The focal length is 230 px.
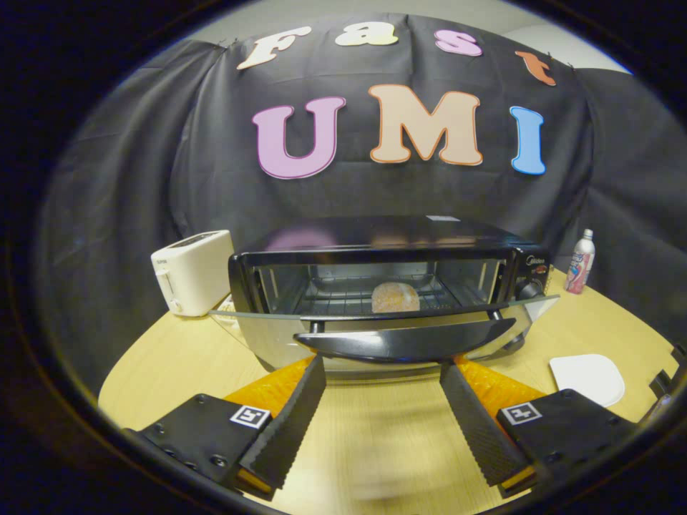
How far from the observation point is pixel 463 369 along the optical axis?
105 mm

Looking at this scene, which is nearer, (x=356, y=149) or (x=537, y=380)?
(x=537, y=380)

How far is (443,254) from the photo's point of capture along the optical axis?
0.584 ft

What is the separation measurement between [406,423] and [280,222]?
0.675m

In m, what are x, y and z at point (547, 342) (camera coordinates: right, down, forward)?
(0.337, 0.168, 0.259)

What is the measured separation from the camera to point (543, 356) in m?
0.231

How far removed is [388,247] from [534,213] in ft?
2.558

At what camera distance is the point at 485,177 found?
1.957ft

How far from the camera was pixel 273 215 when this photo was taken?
0.707 metres

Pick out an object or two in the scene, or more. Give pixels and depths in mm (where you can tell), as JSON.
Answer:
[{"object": "door handle", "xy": [407, 342]}, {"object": "counter", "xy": [382, 443], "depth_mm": 162}, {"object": "wire rack", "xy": [353, 292]}]

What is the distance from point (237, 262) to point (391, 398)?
0.787ft

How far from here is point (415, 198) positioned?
64.6cm

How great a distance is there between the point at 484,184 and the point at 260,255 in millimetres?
702

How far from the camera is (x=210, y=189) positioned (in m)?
0.683

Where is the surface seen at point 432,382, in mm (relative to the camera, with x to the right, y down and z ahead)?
(107, 184, 243)

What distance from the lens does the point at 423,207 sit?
654 mm

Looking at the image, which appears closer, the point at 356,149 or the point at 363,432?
the point at 363,432

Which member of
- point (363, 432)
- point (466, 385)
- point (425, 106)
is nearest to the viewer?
point (466, 385)
